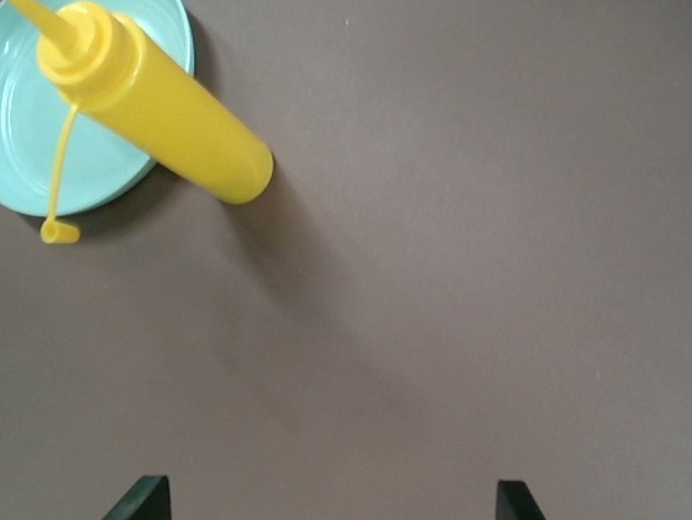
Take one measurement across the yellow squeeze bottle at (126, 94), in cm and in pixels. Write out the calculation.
Real span ≈ 4.3 cm
Edges: (101, 122), (165, 53)
Span in the image = √((165 − 101)² + (122 − 53)²) = 94 px
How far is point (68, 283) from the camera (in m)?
0.391
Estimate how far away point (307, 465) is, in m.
0.326
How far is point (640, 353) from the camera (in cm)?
29.0
